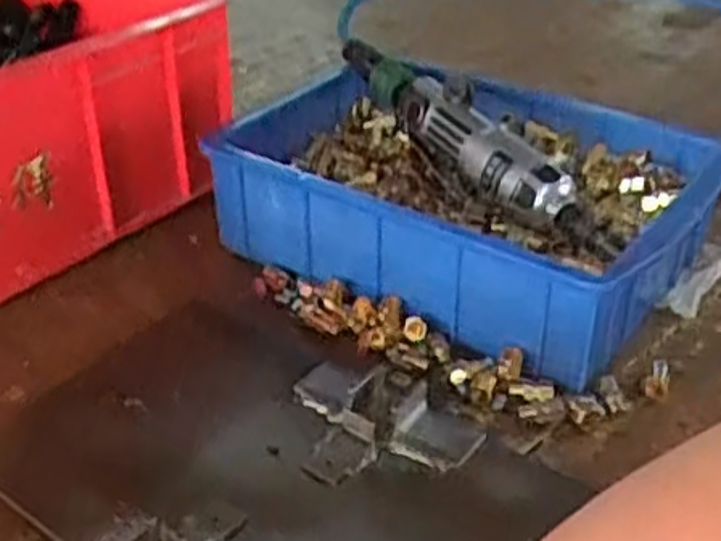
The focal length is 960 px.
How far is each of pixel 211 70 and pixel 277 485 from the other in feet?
1.120

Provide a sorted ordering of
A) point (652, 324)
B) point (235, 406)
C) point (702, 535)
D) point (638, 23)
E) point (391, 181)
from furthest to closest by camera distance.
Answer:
point (638, 23), point (391, 181), point (652, 324), point (235, 406), point (702, 535)

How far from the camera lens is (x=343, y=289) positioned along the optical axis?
58.4cm

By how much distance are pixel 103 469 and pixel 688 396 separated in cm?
31.3

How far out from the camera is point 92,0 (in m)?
0.760

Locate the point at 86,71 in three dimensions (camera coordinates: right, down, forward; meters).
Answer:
(-0.174, -0.126, 0.603)

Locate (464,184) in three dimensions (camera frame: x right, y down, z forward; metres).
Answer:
(0.068, -0.057, 0.632)

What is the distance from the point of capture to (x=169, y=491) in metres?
0.460

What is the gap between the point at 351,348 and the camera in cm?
56.8

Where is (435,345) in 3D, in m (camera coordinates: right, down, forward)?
(0.043, 0.043, 0.554)

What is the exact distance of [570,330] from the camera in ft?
1.635

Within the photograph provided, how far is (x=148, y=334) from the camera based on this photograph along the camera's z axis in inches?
21.86

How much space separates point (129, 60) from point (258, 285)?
17.0 cm

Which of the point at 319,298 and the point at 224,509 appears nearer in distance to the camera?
the point at 224,509

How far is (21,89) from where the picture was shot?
569 millimetres

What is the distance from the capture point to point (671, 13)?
0.863 metres

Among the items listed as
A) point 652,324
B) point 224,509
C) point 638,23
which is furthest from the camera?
point 638,23

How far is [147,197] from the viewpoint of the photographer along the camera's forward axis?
697 mm

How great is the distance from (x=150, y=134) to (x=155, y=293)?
12.4 cm

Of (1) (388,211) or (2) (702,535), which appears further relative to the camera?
(1) (388,211)

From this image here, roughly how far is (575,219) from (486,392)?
112mm

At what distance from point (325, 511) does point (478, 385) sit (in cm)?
13.1

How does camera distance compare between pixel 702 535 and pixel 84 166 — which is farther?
pixel 84 166
